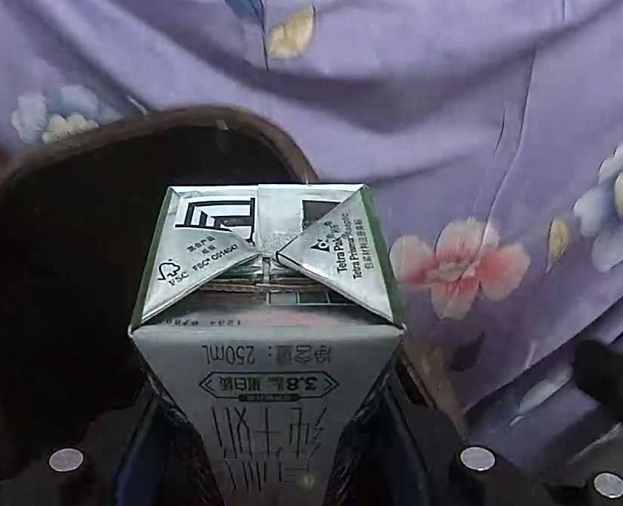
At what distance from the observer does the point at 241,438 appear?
0.314 feet

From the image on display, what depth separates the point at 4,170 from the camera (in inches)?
9.51

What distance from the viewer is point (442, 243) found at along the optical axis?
45.2 centimetres

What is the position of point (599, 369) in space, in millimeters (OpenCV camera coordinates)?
(91, 36, 122)

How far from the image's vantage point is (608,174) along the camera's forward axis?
34.2cm

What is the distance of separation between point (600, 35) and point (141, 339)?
1.227 ft

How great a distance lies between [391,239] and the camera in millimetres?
475

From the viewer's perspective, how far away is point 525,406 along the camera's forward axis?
47.9 cm

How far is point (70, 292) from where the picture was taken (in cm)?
33.4

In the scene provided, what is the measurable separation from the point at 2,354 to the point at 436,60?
1.144 feet

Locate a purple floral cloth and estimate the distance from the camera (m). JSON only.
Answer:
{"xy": [497, 45], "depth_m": 0.308}

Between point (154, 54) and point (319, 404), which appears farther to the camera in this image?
point (154, 54)

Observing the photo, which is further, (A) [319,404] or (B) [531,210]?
(B) [531,210]

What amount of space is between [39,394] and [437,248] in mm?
375

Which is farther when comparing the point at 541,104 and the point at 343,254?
the point at 541,104

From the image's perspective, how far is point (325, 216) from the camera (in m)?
0.097

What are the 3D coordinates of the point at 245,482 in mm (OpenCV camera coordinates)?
(-16, 58, 107)

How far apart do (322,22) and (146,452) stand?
0.325 metres
